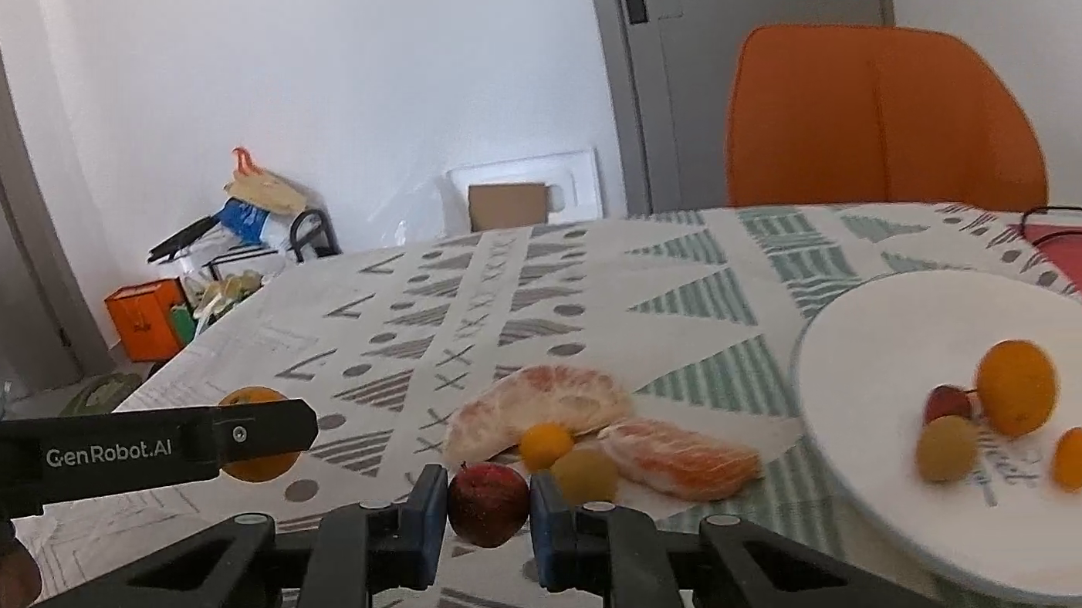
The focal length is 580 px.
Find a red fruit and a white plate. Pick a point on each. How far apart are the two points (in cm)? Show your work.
Red fruit: at (486, 502), depth ≈ 12.0 cm
White plate: at (949, 531), depth ≈ 15.1 cm
Gap across the image ≈ 16.9 cm
Depth gap = 15.1 - 12.0 = 3.1 cm
Straight-line distance = √(gap across the image² + depth gap²) = √(16.9² + 3.1²) = 17.2 cm
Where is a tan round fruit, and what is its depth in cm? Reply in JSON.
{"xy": [945, 454], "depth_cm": 16.1}
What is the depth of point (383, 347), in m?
0.370
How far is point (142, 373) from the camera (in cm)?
222.9
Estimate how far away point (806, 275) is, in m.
0.329
